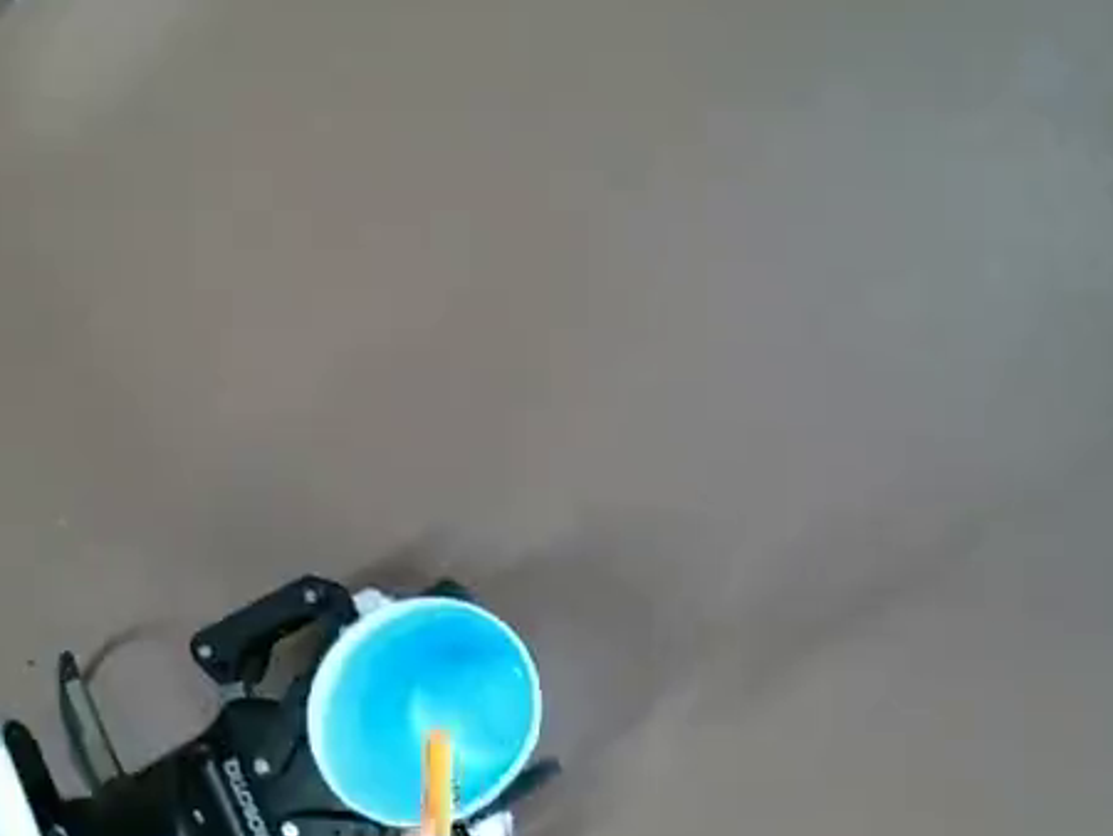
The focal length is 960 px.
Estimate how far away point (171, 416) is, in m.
0.447
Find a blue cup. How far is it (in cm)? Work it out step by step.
Location: (424, 664)
Edge pixels: (307, 711), (540, 711)
Span in pixels = 540 − 307 = 233 px
Physical span ≈ 7.7 cm
Distance = focal length × physical span ÷ span in pixels = 960 × 7.7 ÷ 233 = 31.7 cm
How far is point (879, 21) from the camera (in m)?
0.368
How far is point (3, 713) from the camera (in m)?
0.465
